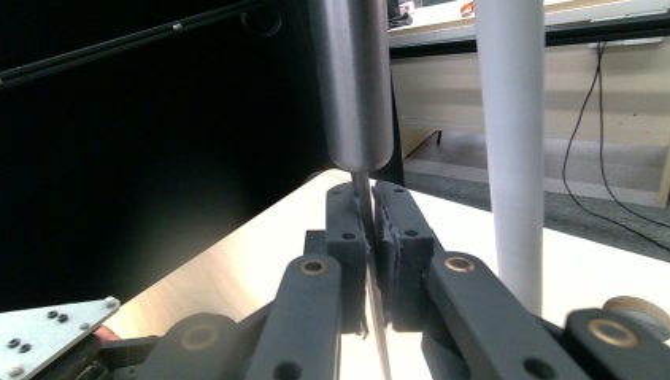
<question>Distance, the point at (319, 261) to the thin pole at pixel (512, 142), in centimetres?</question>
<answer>8.8 cm</answer>
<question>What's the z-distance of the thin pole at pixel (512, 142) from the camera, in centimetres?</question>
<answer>12.0 cm</answer>
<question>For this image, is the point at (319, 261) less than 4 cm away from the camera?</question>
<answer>Nope</answer>
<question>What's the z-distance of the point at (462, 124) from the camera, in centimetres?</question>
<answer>164.6 cm</answer>
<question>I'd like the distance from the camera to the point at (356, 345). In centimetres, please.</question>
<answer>37.3 cm</answer>
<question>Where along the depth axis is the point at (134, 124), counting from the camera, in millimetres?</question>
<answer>1188 mm</answer>
